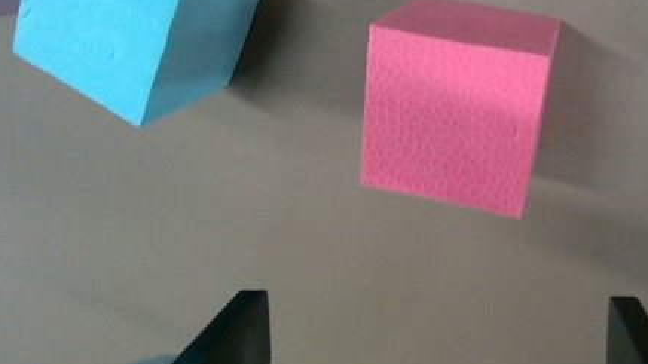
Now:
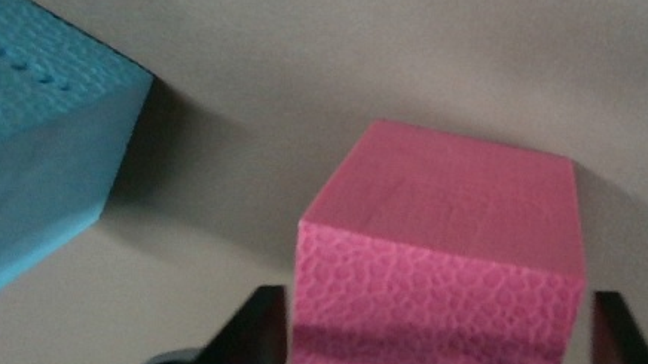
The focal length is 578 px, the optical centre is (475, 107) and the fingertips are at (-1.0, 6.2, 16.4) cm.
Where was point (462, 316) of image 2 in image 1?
[472, 88]
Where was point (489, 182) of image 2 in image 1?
[498, 25]
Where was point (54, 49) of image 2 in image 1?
out of view
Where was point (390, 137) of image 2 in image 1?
[432, 5]
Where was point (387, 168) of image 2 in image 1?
[428, 12]
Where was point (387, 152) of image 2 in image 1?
[429, 7]
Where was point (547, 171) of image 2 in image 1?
[541, 21]
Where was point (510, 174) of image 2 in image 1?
[513, 20]
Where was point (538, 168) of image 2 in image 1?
[534, 20]
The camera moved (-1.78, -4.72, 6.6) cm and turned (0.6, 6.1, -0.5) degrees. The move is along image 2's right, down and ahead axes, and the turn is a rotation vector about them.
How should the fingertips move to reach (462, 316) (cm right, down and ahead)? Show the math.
Same point in image 1: (472, 88)
Lens distortion: small
Without the rotation = (472, 88) rotated by (-0.6, -6.1, 0.5) degrees = (410, 94)
Parallax in y = 94 - 316 = -222 px
Pixels from centre = 94 - 107 = -13 px
Depth = (focal length · move down - pixels from centre · move ahead) / parallax = (578 · (-4.72) - (-13) · 6.6) / (-222) = (-2728.16 - (-85.8)) / (-222) = -2642.36 / (-222) = 11.9 cm
Right of the camera = (x - centre x) · depth / focal length = (462 - 475) · 11.9 / 578 = -0.3 cm
Down from the camera = (y - centre y) · depth / focal length = (316 - 107) · 11.9 / 578 = 4.3 cm
Offset = (right, down, depth) - fingertips = (-0.3, 4.3, 11.9) - (-1.0, 6.2, 16.4) = (0.7, -1.9, -4.5) cm
Between the fingers? no
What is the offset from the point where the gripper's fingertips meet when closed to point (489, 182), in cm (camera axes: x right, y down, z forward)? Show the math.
Same point in image 1: (498, 25)
Lens distortion: small
Without the rotation = (498, 25) rotated by (-0.6, -6.1, 0.5) degrees = (437, 31)
Parallax in y = 31 - 182 = -151 px
Pixels from centre = 31 - 107 = -76 px
Depth = (focal length · move down - pixels from centre · move ahead) / parallax = (578 · (-4.72) - (-76) · 6.6) / (-151) = (-2728.16 - (-501.6)) / (-151) = -2226.56 / (-151) = 14.7 cm
Right of the camera = (x - centre x) · depth / focal length = (489 - 475) · 14.7 / 578 = 0.4 cm
Down from the camera = (y - centre y) · depth / focal length = (182 - 107) · 14.7 / 578 = 1.9 cm
Offset = (right, down, depth) - fingertips = (0.4, 1.9, 14.7) - (-1.0, 6.2, 16.4) = (1.4, -4.3, -1.7) cm
Between the fingers? no
